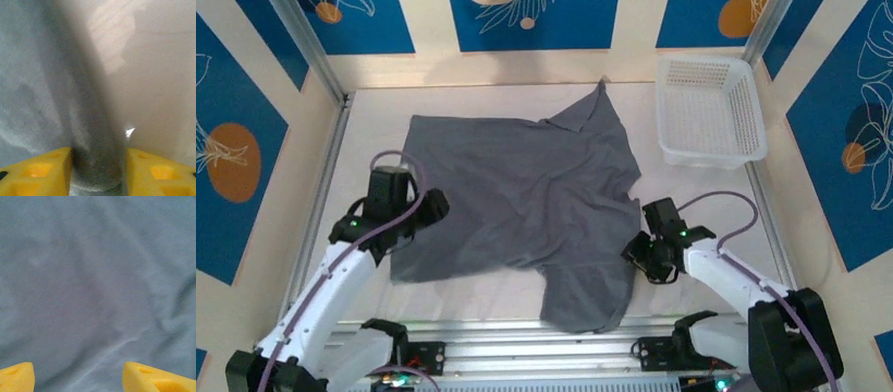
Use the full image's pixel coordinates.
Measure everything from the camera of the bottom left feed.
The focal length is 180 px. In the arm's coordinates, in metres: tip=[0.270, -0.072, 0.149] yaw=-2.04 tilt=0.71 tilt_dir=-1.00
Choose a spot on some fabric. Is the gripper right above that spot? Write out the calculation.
Fabric: at (80, 287)
Going straight down, the gripper lands at: (35, 349)
Offset right in the picture ≈ 0.056 m
Offset up in the picture ≈ 0.079 m
Picture right, in the arm's axes = (cos(yaw), sin(yaw)) = (cos(-2.04), sin(-2.04)) = (-0.452, -0.892)
Picture up, in the arm's axes = (-sin(yaw), cos(yaw)) = (0.892, -0.452)
Move = offset right * picture right + offset up * picture up = 0.056 * (-0.452, -0.892) + 0.079 * (0.892, -0.452) = (0.045, -0.086) m
Target = tip + move = (0.270, -0.072) + (0.045, -0.086) = (0.315, -0.158) m
Length of the move = sqrt(0.045^2 + (-0.086)^2) = 0.097 m
Lined up (within 0.02 m)? 0.097 >= 0.02, so no
